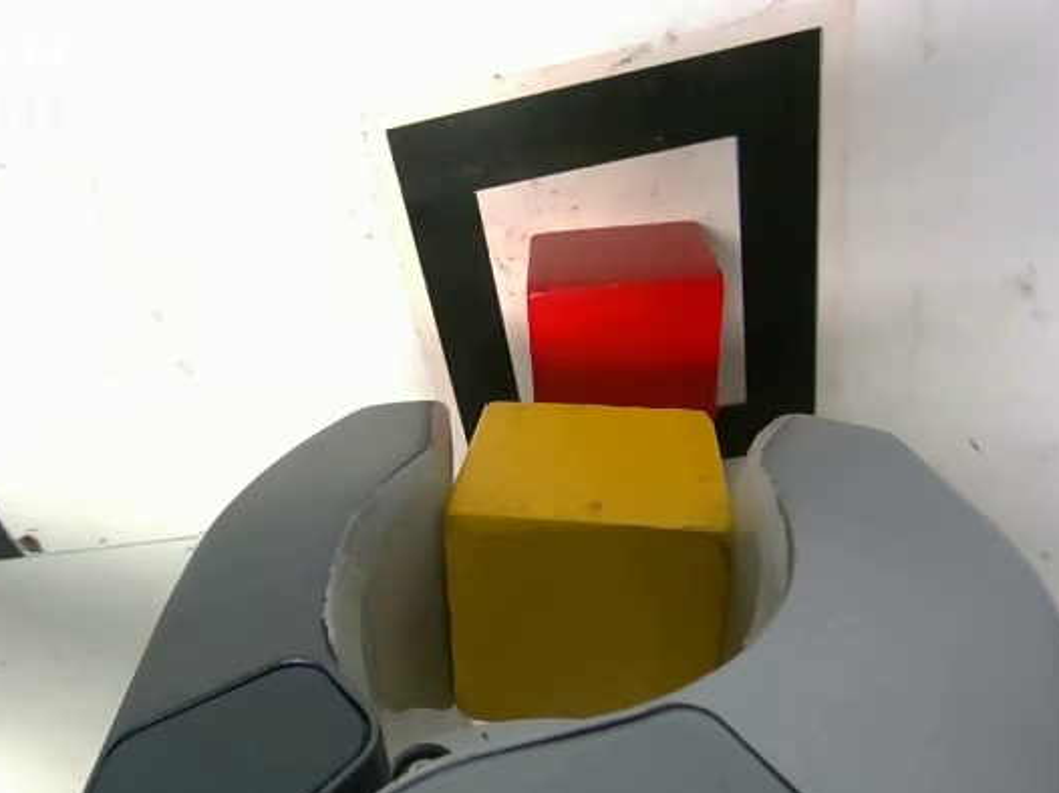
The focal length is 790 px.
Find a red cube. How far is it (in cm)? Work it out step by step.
Pixel: (625, 300)
Endpoints: (528, 309), (721, 320)
Span in pixels = sqrt((721 - 528)^2 + (320 - 309)^2) = 193 px
True span: about 4.0 cm
Depth = focal length * true span / span in pixels = 790 * 4.0 / 193 = 16.4 cm
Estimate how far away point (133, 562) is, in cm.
27.7
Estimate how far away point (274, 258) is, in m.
0.207
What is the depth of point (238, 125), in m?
0.189
